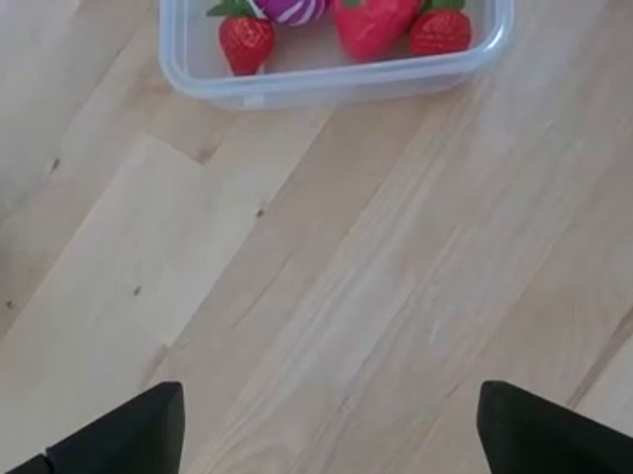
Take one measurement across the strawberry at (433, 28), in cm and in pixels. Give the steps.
True size ≈ 2.9 cm
Edge pixels: (412, 28), (470, 28)
Size in pixels = 470 - 412 = 58 px
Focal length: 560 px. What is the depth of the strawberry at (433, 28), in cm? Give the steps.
Distance from the camera = focal length * true size / size in pixels = 560 * 2.9 / 58 = 28.0 cm
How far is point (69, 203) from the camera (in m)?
0.342
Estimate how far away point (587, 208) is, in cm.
28.5
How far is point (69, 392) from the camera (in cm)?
32.5
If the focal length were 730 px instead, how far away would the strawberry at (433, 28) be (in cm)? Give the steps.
Distance from the camera = focal length * true size / size in pixels = 730 * 2.9 / 58 = 36.5 cm
